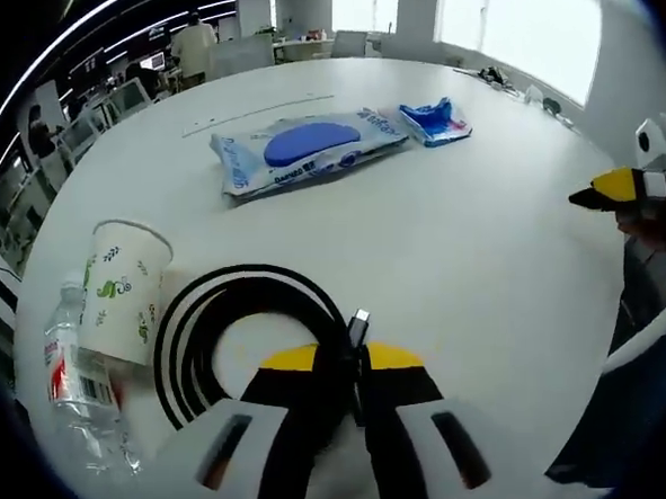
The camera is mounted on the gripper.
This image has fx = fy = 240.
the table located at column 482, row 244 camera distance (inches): 6.7
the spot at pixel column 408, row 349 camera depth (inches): 4.9
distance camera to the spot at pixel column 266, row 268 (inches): 6.0
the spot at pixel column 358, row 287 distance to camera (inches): 5.9
